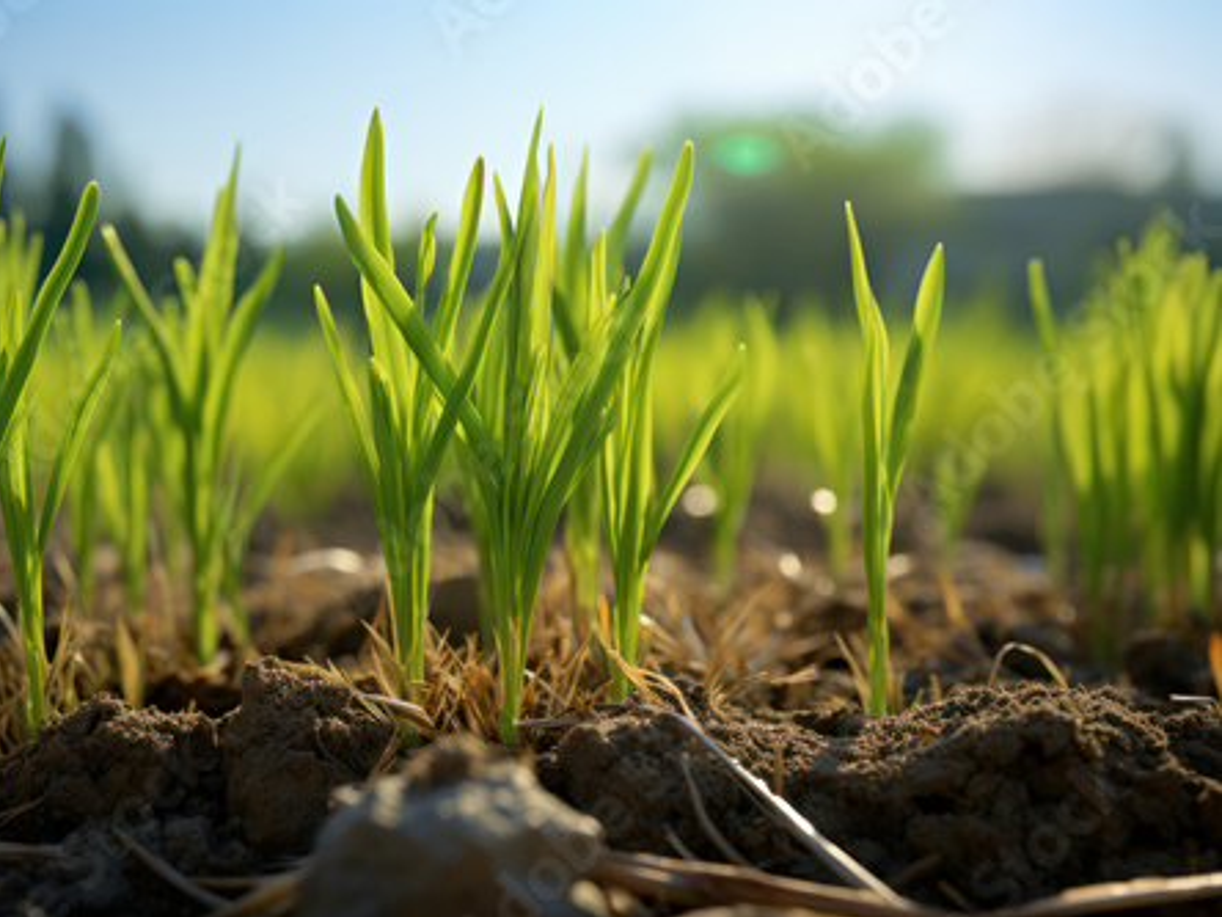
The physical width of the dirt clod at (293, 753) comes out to 4 cm.
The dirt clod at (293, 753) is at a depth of 28 cm.
